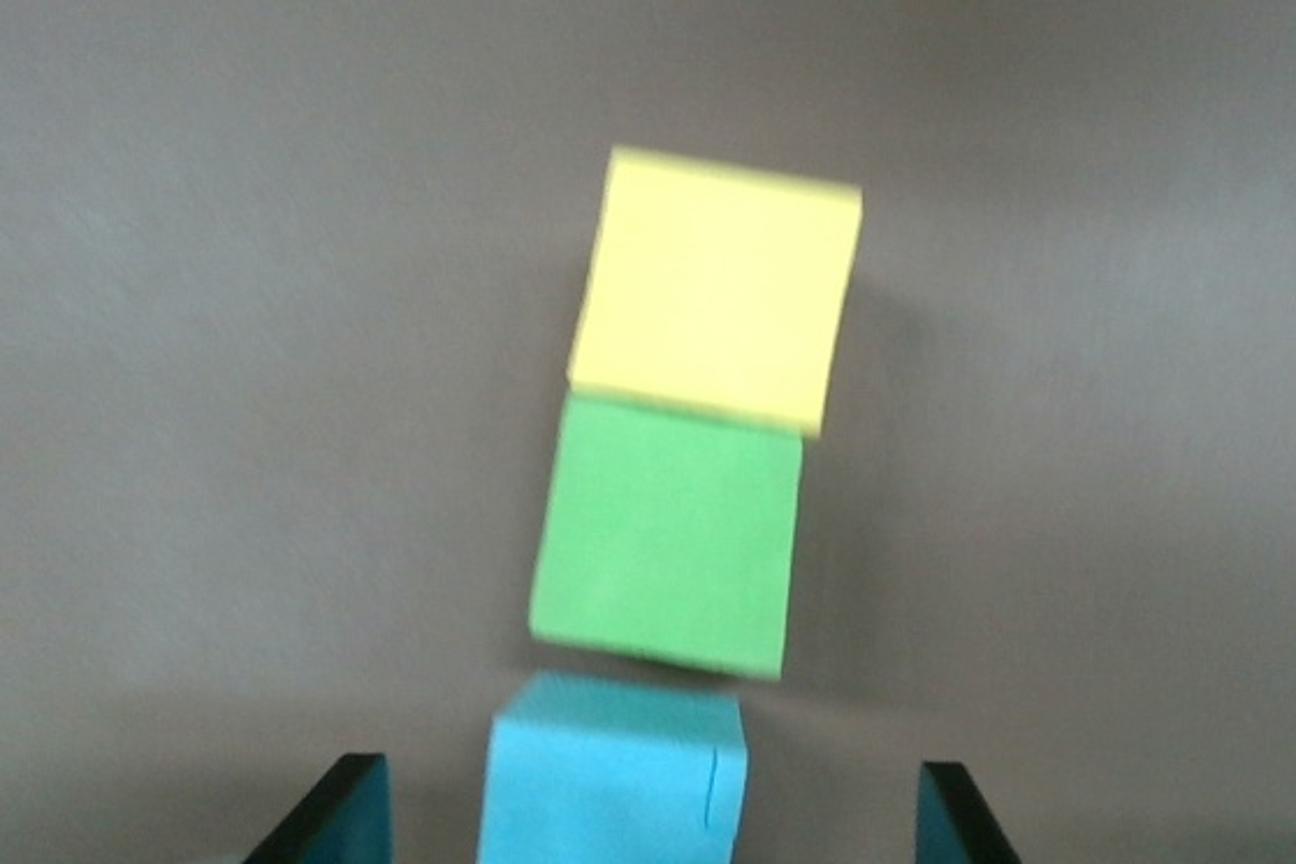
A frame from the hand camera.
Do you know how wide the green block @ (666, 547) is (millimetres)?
Roughly 58 mm.
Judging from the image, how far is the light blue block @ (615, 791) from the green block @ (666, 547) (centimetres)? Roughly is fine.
Roughly 6 cm.
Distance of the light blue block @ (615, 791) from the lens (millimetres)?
Roughly 196 mm.
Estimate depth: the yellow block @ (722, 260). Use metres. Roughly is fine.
Roughly 0.22 m.
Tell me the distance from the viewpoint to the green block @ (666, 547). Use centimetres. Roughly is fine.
Roughly 21 cm.
